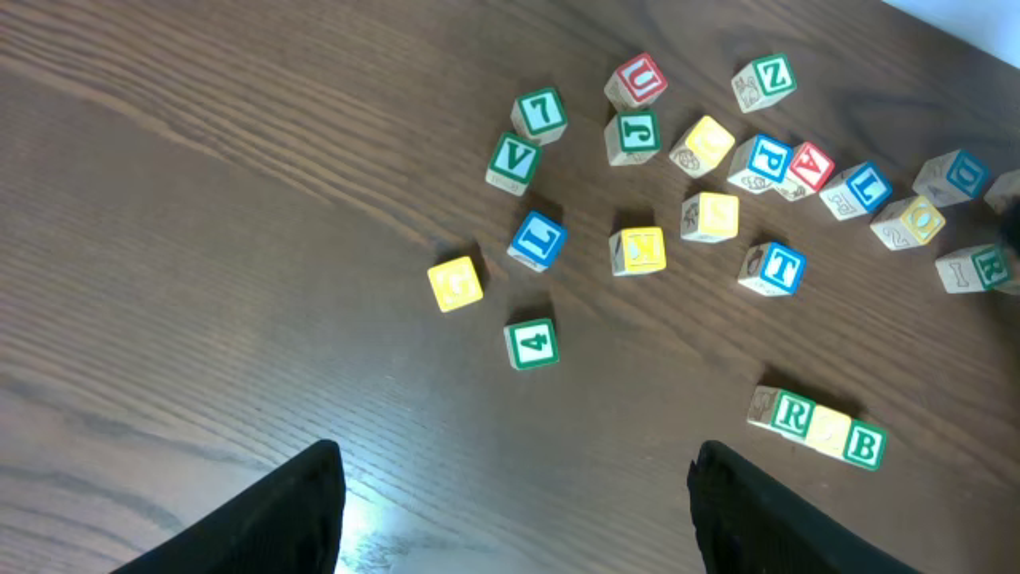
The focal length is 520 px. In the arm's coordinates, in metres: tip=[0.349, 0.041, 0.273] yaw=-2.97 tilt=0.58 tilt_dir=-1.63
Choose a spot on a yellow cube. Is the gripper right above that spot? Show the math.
Yellow cube: at (451, 276)
Going straight down, the gripper lands at: (454, 377)
Error right in the picture ≈ -0.004 m
Error up in the picture ≈ 0.069 m
Picture right, in the arm's axes = (cos(yaw), sin(yaw)) = (cos(-2.97), sin(-2.97)) = (-0.985, -0.171)
Picture up, in the arm's axes = (-sin(yaw), cos(yaw)) = (0.171, -0.985)
Move = error right × picture right + error up × picture up = -0.004 × (-0.985, -0.171) + 0.069 × (0.171, -0.985) = (0.016, -0.067) m
New position = tip + move = (0.349, 0.041) + (0.016, -0.067) = (0.365, -0.026) m
Distance to move = √(0.016² + (-0.067)²) = 0.069 m
Lined up (within 0.02 m)? 0.069 ≥ 0.02, so no
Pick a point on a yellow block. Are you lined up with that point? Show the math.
Yellow block: at (831, 423)
Going straight down, the gripper lands at: (454, 377)
Error right in the picture ≈ 0.271 m
Error up in the picture ≈ -0.032 m
Picture right, in the arm's axes = (cos(yaw), sin(yaw)) = (cos(-2.97), sin(-2.97)) = (-0.985, -0.171)
Picture up, in the arm's axes = (-sin(yaw), cos(yaw)) = (0.171, -0.985)
Move = error right × picture right + error up × picture up = 0.271 × (-0.985, -0.171) + (-0.032) × (0.171, -0.985) = (-0.272, -0.015) m
New position = tip + move = (0.349, 0.041) + (-0.272, -0.015) = (0.077, 0.026) m
Distance to move = √((-0.272)² + (-0.015)²) = 0.272 m
Lined up (within 0.02 m)? 0.272 ≥ 0.02, so no
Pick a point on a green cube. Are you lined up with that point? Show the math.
Green cube: at (533, 349)
Going straight down, the gripper lands at: (454, 377)
Error right in the picture ≈ 0.051 m
Error up in the picture ≈ 0.021 m
Picture right, in the arm's axes = (cos(yaw), sin(yaw)) = (cos(-2.97), sin(-2.97)) = (-0.985, -0.171)
Picture up, in the arm's axes = (-sin(yaw), cos(yaw)) = (0.171, -0.985)
Move = error right × picture right + error up × picture up = 0.051 × (-0.985, -0.171) + 0.021 × (0.171, -0.985) = (-0.047, -0.029) m
New position = tip + move = (0.349, 0.041) + (-0.047, -0.029) = (0.302, 0.012) m
Distance to move = √((-0.047)² + (-0.029)²) = 0.055 m
Lined up (within 0.02 m)? 0.055 ≥ 0.02, so no
